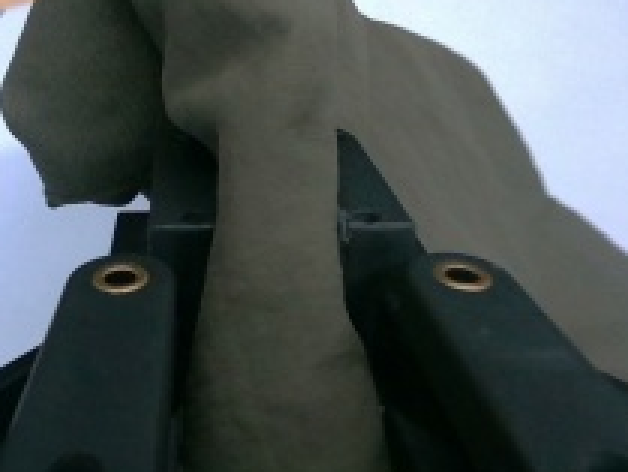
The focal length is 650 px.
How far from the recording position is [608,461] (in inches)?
2.20

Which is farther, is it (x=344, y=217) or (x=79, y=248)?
(x=79, y=248)

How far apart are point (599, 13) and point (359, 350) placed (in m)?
0.39

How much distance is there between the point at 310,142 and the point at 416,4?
29.0 centimetres

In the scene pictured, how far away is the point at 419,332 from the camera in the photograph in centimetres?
7.4

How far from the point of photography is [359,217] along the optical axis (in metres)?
0.09

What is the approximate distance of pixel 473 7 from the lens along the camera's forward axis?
14.46 inches

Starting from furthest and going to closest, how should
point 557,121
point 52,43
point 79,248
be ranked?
point 557,121 → point 79,248 → point 52,43

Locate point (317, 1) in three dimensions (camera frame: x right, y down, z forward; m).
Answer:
(0.000, -0.035, 0.096)

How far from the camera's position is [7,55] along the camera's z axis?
242mm

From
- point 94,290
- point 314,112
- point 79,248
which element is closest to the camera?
point 94,290

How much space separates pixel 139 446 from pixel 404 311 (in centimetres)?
3.7

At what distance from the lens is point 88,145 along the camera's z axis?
13.3 centimetres

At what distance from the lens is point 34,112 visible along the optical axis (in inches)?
5.04

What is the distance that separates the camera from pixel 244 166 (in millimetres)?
85

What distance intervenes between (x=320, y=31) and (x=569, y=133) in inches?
10.23

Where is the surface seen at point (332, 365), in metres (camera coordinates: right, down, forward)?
(0.002, 0.015, 0.079)

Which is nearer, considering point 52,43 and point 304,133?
point 304,133

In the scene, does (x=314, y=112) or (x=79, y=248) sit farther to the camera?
(x=79, y=248)

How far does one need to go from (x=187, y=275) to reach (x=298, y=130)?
0.97 inches

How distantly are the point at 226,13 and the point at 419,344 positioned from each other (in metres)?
0.05

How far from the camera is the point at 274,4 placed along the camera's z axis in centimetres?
9.1

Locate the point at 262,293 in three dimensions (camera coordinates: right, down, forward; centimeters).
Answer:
(-0.6, 0.7, 7.9)
